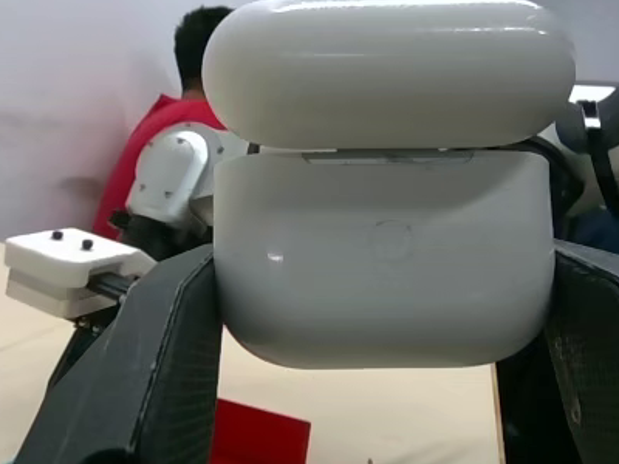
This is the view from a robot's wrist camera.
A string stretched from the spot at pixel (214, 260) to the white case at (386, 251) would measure 2.7 cm.
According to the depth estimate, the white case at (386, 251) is 8.8 cm from the camera.
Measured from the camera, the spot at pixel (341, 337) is 8.8 cm away.
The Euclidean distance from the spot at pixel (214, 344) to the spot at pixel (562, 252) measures 5.4 cm.
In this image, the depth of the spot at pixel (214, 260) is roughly 9.6 cm.
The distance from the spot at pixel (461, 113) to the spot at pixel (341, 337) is 3.6 cm.
